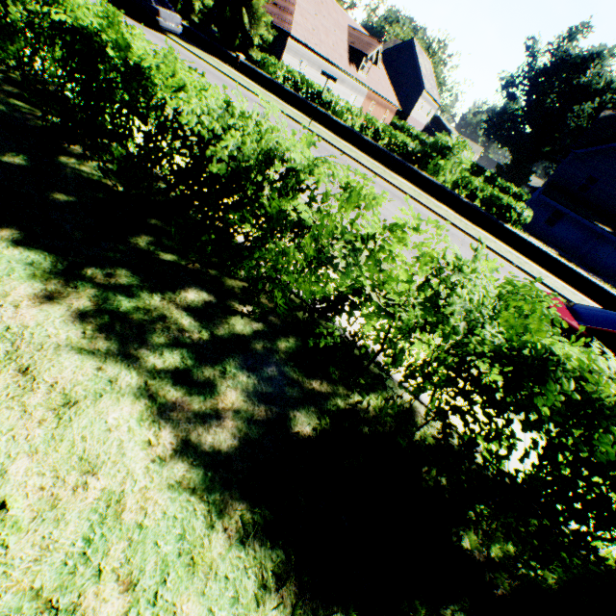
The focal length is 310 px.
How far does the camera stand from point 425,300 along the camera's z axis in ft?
7.50

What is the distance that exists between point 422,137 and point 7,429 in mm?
51582

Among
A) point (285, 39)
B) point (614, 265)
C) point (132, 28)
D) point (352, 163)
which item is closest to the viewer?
point (132, 28)

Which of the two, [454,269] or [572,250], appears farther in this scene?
[572,250]

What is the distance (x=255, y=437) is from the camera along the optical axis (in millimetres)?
2547

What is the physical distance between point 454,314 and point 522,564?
2.18 metres

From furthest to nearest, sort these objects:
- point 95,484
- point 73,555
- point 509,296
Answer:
point 509,296 → point 95,484 → point 73,555

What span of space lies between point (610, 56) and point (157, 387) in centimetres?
8721

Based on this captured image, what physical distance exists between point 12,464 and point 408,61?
2314 inches

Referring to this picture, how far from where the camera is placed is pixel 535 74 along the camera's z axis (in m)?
58.3

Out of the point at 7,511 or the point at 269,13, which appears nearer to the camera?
the point at 7,511

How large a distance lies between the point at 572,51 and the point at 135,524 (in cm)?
8710

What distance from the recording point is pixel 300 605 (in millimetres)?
1883

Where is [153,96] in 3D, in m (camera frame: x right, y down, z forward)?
(-1.60, -2.19, 3.20)

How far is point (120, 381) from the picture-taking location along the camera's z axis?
241 cm

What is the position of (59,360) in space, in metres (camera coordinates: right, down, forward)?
(-1.88, 0.40, 2.33)

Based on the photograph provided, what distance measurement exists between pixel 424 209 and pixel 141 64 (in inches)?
498

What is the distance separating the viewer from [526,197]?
50625 mm

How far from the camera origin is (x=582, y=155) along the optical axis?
2739 centimetres

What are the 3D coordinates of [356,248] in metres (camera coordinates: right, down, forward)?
(0.40, -0.49, 2.54)

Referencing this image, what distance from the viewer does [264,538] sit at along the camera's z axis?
81.0 inches

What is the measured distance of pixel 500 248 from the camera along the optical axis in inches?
550

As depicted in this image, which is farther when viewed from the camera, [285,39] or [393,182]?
[285,39]
